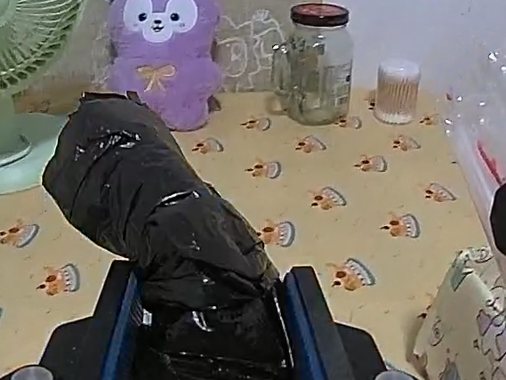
In the actual world, the jar at (317, 58) is how far from the purple plush at (164, 18)?
a. 90 millimeters
b. 411 millimeters
c. 42 millimeters
d. 192 millimeters
Answer: d
Okay, and how long is the jar at (317, 58)?
a. 83 millimeters
b. 512 millimeters
c. 152 millimeters
d. 279 millimeters
Answer: c
Can you estimate how wide the jar at (317, 58) actually is?
a. 101 millimeters
b. 164 millimeters
Answer: a
If I'm looking through this camera, how far away is the jar at (317, 58)?
a. 654 millimeters
b. 413 millimeters
c. 1036 millimeters
d. 261 millimeters
Answer: a
